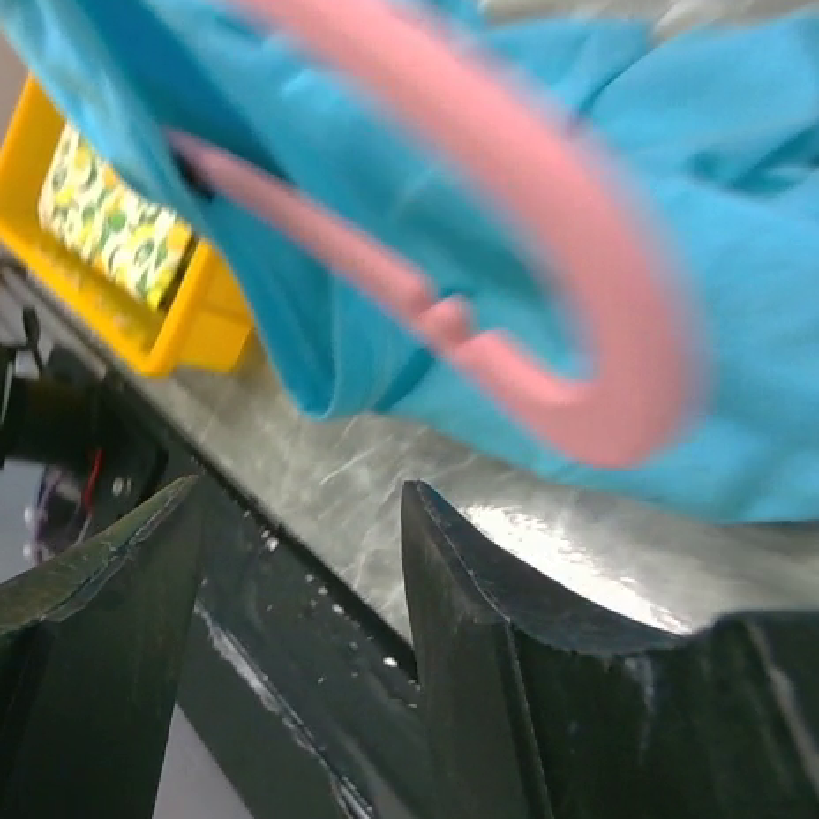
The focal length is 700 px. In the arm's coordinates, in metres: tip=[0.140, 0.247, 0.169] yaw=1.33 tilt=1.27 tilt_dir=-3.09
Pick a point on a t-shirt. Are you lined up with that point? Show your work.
T-shirt: at (735, 168)
Going straight down, the gripper lands at: (606, 544)
Offset right in the picture ≈ 0.074 m
Offset up in the picture ≈ 0.092 m
Picture right, in the arm's axes = (cos(yaw), sin(yaw)) = (cos(1.33), sin(1.33)) = (0.238, 0.971)
Picture up, in the arm's axes = (-sin(yaw), cos(yaw)) = (-0.971, 0.238)
Move = offset right * picture right + offset up * picture up = 0.074 * (0.238, 0.971) + 0.092 * (-0.971, 0.238) = (-0.072, 0.094) m
New position = tip + move = (0.140, 0.247) + (-0.072, 0.094) = (0.068, 0.341) m
Distance to move = sqrt((-0.072)^2 + 0.094^2) = 0.118 m
Lined up (within 0.02 m)? 0.118 >= 0.02, so no
